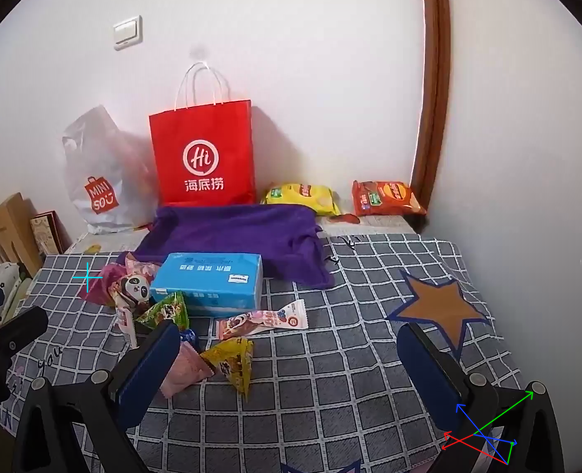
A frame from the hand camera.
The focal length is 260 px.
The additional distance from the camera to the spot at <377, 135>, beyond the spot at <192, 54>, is 15.8cm.
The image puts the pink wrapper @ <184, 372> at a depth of 23.8cm.
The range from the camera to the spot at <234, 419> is 21.9cm.
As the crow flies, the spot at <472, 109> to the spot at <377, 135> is 27.6cm.
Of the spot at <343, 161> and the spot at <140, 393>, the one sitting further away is the spot at <343, 161>.
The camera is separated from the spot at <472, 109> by 42.5cm.
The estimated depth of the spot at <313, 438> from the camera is 20.4cm.
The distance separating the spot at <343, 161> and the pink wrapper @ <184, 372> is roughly 61.8cm.
